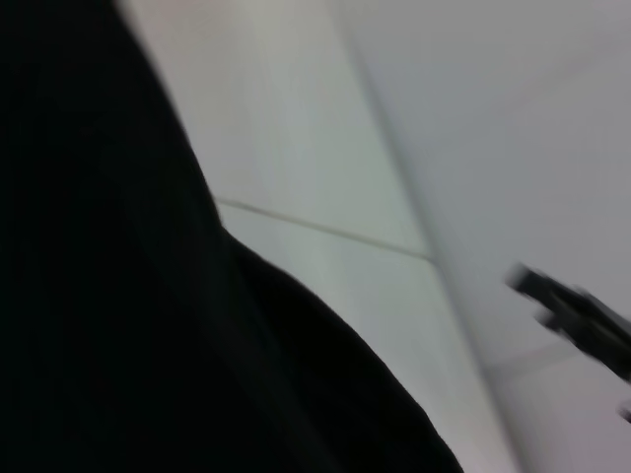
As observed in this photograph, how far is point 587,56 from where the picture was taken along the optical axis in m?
0.922

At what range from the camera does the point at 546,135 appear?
935 millimetres

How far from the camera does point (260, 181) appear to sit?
565 mm

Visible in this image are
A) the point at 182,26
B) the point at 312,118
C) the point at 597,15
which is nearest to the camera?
the point at 182,26

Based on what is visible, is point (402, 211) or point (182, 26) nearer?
point (182, 26)

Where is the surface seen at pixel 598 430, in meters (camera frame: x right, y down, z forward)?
(0.397, 0.260, 0.830)

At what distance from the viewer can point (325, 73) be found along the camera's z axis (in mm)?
840

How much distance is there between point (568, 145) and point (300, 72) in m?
0.434

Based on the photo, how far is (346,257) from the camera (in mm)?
643

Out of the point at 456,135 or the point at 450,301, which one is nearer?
the point at 450,301

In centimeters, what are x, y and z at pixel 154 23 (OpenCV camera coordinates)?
(-13.7, -19.3, 53.8)

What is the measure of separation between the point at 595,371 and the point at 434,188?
0.373m

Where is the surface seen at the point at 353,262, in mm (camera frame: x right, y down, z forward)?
(49, 24, 652)

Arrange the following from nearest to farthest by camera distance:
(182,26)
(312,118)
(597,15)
(182,26) < (312,118) < (597,15)

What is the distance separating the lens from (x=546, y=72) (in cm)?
95.3

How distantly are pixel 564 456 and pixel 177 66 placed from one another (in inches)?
28.70

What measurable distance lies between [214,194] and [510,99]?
0.660 metres

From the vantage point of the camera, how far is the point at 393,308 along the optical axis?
68.4 centimetres

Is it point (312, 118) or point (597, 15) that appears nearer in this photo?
point (312, 118)

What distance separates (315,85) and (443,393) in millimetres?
419

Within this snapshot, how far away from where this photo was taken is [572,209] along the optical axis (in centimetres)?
89.5

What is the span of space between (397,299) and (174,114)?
347 mm

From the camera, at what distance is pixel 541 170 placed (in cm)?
93.0
